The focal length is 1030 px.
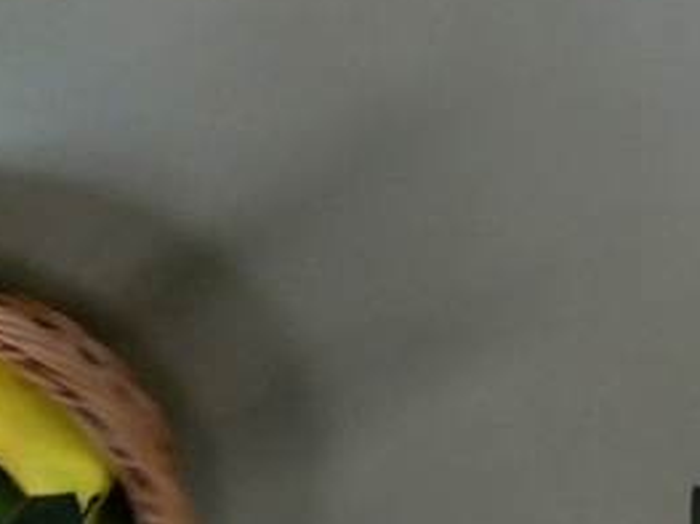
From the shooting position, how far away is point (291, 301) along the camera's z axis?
0.435 metres

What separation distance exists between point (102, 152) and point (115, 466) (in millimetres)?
121

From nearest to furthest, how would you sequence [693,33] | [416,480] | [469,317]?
[693,33] < [469,317] < [416,480]

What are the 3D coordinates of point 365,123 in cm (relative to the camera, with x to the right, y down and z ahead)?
(0.7, -5.4, 40.3)

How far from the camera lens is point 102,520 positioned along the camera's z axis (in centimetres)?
40.9

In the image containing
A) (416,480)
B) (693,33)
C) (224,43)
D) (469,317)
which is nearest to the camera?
(693,33)

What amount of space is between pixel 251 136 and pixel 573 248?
0.446 feet

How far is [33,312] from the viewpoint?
431mm

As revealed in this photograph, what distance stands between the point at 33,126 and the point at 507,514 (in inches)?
10.11

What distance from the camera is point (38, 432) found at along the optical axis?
39.3 centimetres

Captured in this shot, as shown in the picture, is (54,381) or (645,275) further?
(645,275)

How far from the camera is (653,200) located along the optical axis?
399 mm

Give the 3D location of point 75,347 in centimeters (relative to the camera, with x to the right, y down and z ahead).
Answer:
(-10.5, 3.2, 42.0)

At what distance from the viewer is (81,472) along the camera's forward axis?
0.396 meters

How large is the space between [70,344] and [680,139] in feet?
0.817

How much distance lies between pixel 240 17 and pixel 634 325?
20.1 cm

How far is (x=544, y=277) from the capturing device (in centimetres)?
41.7

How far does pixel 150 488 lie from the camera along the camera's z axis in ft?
1.292

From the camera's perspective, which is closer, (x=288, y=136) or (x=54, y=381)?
(x=54, y=381)

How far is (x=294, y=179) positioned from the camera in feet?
1.362

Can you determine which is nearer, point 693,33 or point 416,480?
point 693,33

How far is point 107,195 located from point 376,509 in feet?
0.582

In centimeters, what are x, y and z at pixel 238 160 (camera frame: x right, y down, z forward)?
(-4.4, -4.1, 41.5)
